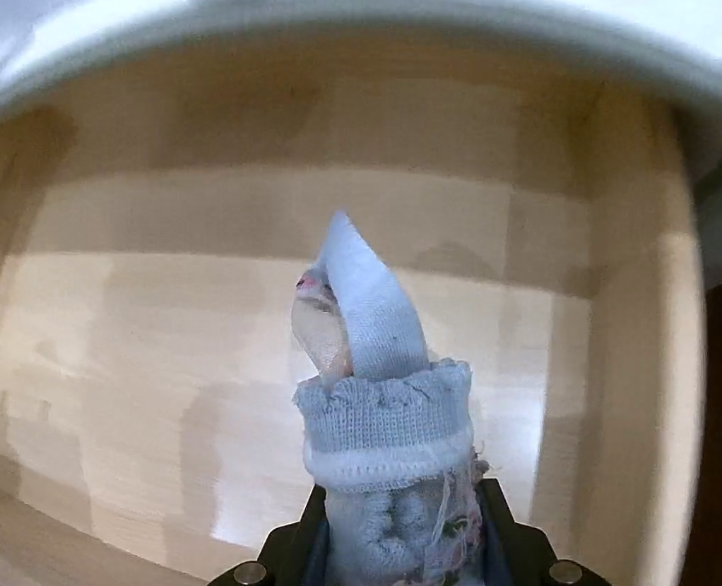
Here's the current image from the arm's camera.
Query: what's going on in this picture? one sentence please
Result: a gripper with black jaws is holding a bundled pale blue sock-like item with a ribbed cuff over an empty light wooden drawer.
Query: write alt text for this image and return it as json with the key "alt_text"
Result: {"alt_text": "black gripper jaws holding a pale blue knitted bundle above an empty light wood drawer"}
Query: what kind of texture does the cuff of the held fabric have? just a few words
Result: ribbed knit
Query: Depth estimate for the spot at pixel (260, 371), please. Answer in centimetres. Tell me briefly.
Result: 17.8 cm, roughly.
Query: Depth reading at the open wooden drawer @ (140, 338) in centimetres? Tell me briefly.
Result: Estimated at 19.4 cm.
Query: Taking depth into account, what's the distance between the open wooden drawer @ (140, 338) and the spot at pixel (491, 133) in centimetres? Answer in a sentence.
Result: They're about 19.7 cm apart.
